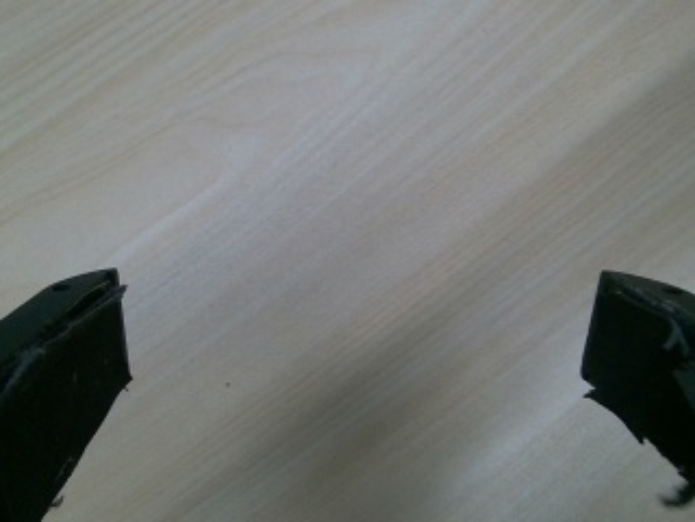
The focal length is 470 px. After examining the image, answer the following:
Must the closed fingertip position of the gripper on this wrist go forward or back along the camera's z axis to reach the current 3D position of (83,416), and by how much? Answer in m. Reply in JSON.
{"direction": "back", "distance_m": 0.040}

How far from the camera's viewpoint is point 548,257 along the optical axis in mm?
150

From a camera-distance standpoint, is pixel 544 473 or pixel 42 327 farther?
pixel 544 473

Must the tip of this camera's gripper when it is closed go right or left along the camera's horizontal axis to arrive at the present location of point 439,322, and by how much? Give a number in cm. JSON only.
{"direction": "right", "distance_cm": 2.7}

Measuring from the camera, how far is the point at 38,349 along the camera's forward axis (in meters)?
0.06

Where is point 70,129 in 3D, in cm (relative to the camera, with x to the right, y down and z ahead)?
(-10.2, -4.9, 16.6)

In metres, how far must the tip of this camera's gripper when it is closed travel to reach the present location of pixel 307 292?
0.04

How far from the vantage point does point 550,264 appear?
0.15m

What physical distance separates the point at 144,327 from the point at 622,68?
0.18 metres

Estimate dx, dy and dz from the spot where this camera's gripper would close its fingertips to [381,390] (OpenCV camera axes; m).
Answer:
(0.009, 0.031, 0.028)

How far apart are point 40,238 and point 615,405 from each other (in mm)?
174

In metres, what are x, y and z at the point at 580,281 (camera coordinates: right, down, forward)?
(0.070, 0.006, 0.148)

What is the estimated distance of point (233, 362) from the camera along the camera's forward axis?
0.477ft

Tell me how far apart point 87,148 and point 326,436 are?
0.13 m

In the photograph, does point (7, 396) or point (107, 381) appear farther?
point (107, 381)

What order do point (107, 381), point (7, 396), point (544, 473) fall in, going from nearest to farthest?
point (7, 396)
point (107, 381)
point (544, 473)

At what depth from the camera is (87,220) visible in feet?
0.52

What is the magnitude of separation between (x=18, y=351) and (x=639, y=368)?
0.317 ft

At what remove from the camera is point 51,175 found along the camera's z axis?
162mm

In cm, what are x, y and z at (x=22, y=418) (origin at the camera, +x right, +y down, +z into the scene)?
(-4.3, 2.1, 5.9)

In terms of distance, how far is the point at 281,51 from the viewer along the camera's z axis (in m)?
0.17

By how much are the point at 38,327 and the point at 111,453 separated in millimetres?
94

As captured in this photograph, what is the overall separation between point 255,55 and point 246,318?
0.10m

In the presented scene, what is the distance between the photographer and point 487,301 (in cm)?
14.7

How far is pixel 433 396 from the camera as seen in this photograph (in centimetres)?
14.1

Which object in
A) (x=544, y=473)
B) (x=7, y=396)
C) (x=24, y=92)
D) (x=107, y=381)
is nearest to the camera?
(x=7, y=396)
